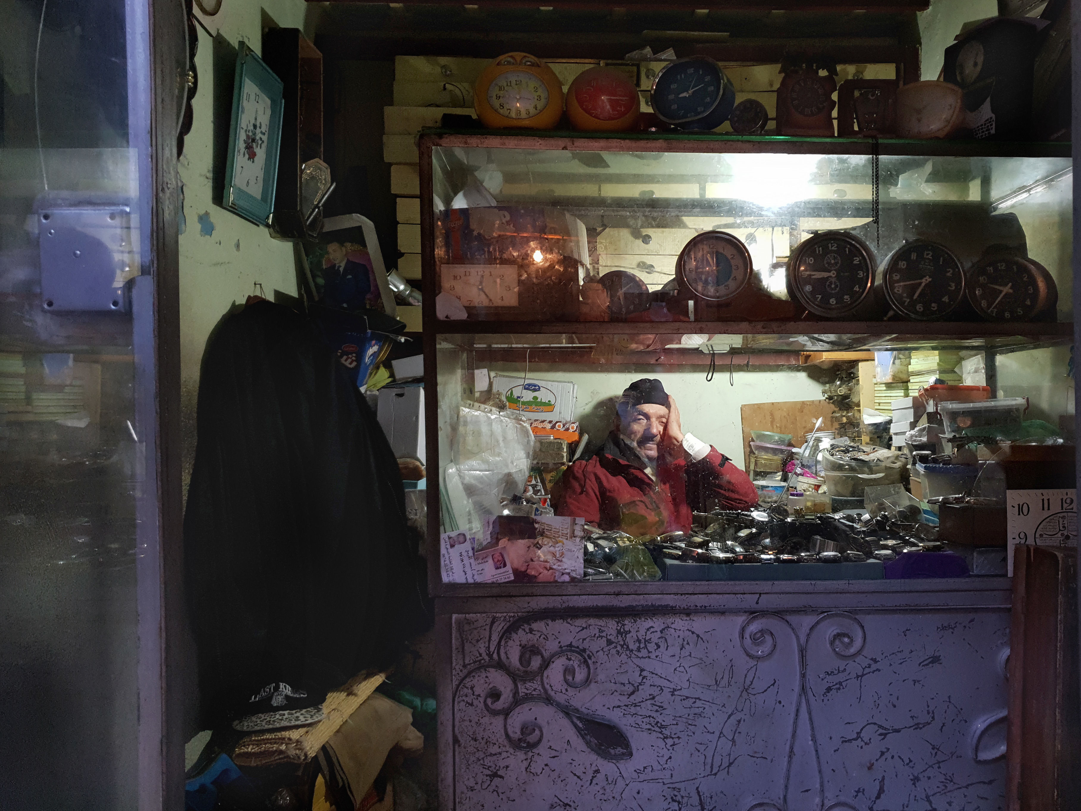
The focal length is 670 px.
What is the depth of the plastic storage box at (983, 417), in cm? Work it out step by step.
Edge pixels: (938, 410), (1028, 405)
True span ≈ 31.4 cm
Apparent span = √((1028 - 938)² + (410 - 405)²) = 90 px
Distance from the camera = focal length · true span / apparent span = 670 · 31.4 / 90 = 233.8 cm
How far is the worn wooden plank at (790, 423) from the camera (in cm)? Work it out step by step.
Edge pixels: (741, 426), (834, 426)
True span ≈ 32.4 cm
Apparent span = 834 - 741 = 93 px
Distance from the camera = focal length · true span / apparent span = 670 · 32.4 / 93 = 233.4 cm
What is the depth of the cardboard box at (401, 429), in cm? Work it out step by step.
Edge pixels: (400, 384), (402, 457)
True span ≈ 34.7 cm
Apparent span = √((402 - 400)² + (457 - 384)²) = 73 px
Distance from the camera = focal length · true span / apparent span = 670 · 34.7 / 73 = 318.5 cm
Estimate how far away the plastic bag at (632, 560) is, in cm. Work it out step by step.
Edge pixels: (610, 570), (660, 571)
True span ≈ 16.1 cm
Apparent span = √((660 - 610)² + (571 - 570)²) = 50 px
Distance from the camera = focal length · true span / apparent span = 670 · 16.1 / 50 = 215.7 cm
